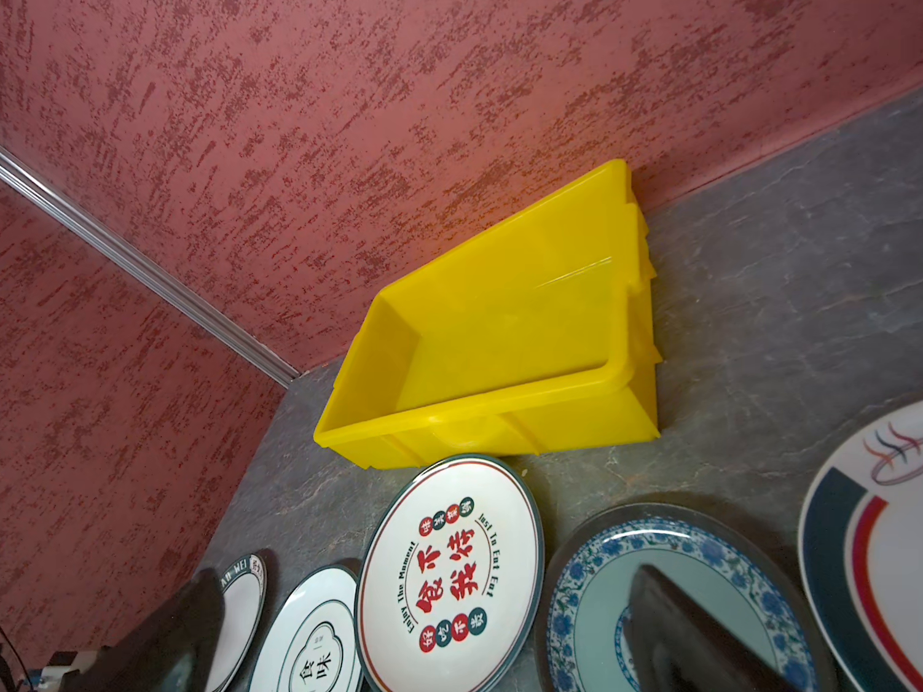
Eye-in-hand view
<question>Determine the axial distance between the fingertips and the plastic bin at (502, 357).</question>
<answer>37.4cm</answer>
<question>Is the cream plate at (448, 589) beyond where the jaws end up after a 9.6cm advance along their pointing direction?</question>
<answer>yes</answer>
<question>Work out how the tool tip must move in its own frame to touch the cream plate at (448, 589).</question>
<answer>right by 2.8cm, down by 24.0cm, forward by 17.3cm</answer>
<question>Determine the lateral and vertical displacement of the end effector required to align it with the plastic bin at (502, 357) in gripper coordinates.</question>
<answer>right by 10.3cm, down by 13.1cm</answer>
